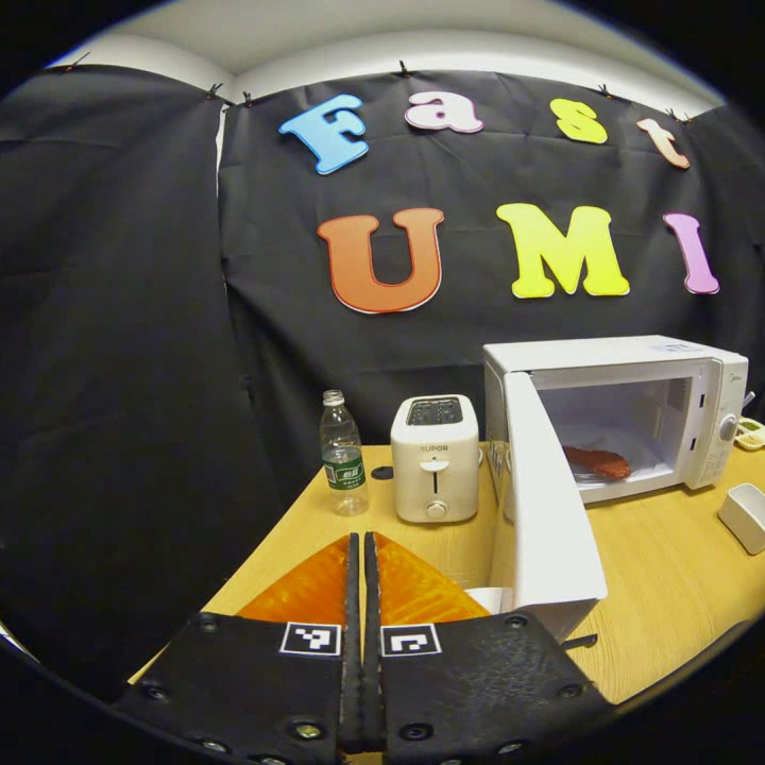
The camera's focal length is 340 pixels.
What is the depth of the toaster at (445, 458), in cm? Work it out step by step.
Real span: about 11.1 cm
Edges: (393, 460), (479, 457)
Span in pixels = sqrt((479 - 393)^2 + (460 - 457)^2) = 86 px
Depth = focal length * real span / span in pixels = 340 * 11.1 / 86 = 43.9 cm
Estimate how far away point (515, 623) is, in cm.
6.2
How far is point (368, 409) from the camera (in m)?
0.816
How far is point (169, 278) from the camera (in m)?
0.624
